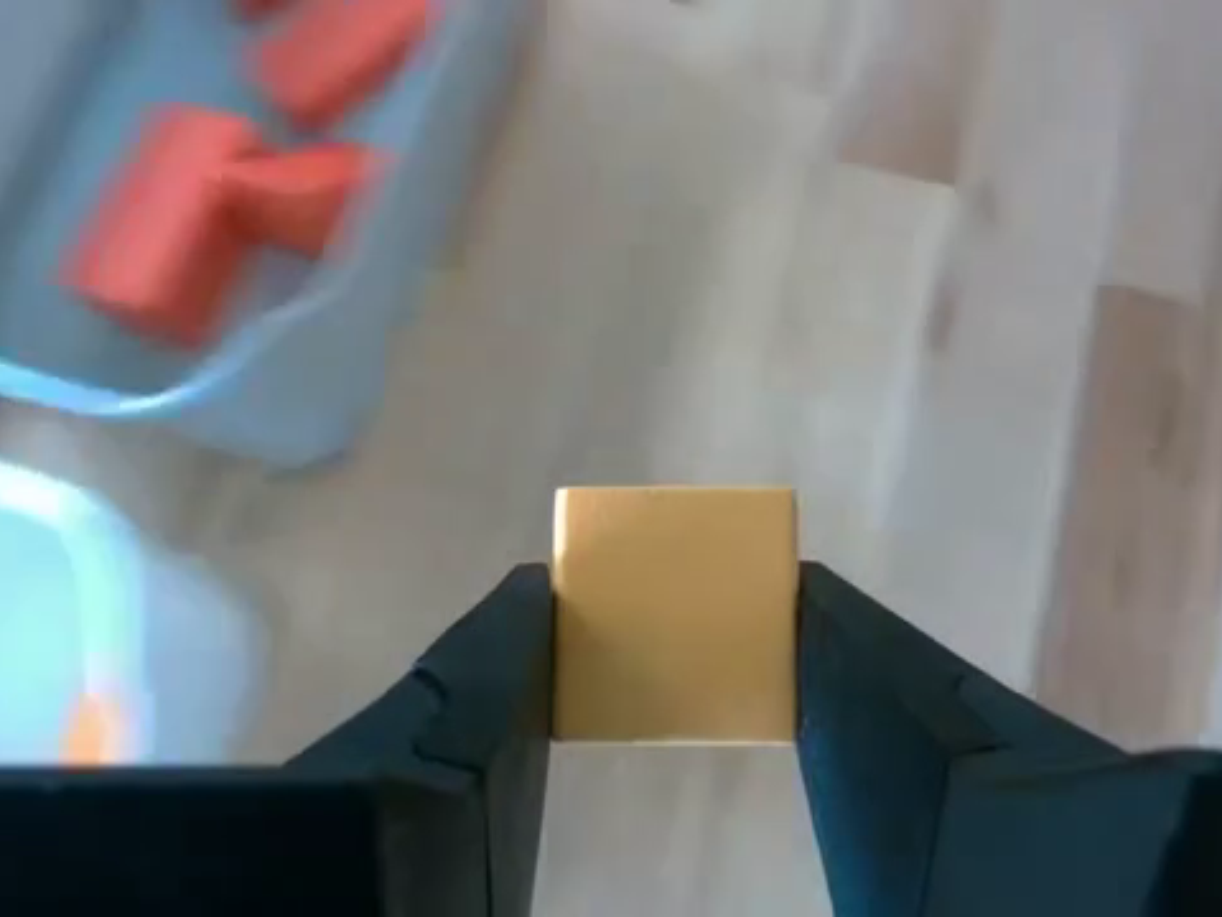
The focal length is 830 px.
The orange block at pixel (161, 253) is at a depth of 21 cm.
Measured along its longest side, the orange block at pixel (161, 253) is about 6 cm.
